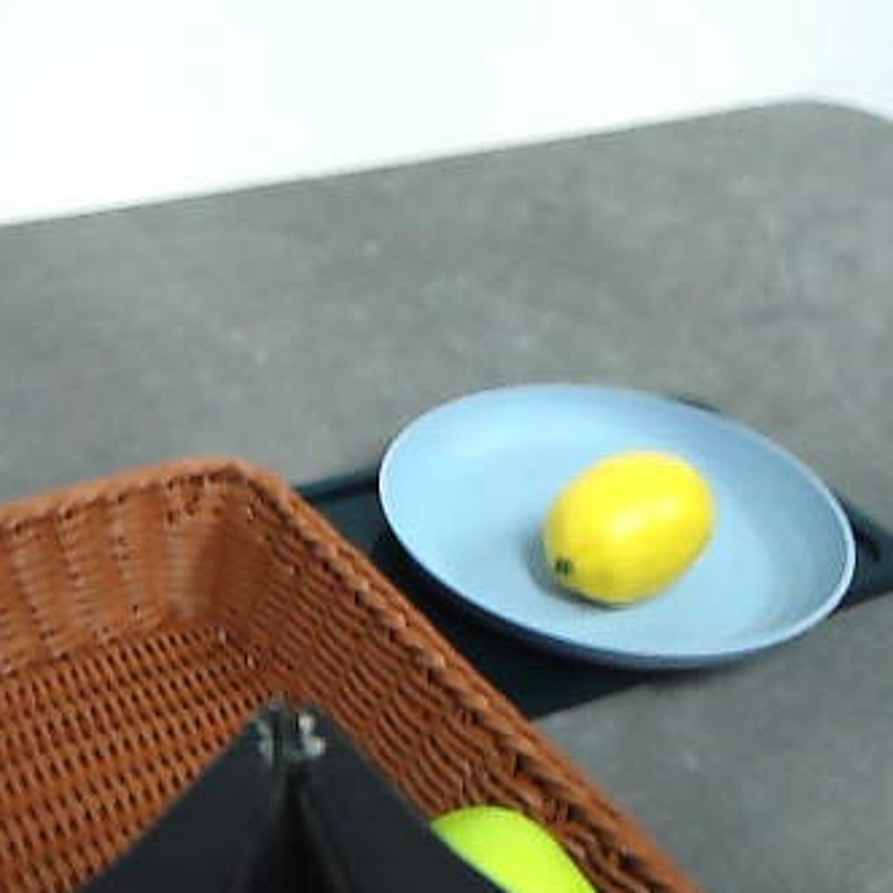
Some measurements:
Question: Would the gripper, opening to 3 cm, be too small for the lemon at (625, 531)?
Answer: yes

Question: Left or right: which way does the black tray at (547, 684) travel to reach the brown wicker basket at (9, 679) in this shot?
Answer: left

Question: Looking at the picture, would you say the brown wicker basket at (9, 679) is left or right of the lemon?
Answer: left

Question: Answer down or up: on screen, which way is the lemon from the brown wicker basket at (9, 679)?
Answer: up

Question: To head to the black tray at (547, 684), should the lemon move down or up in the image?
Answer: down

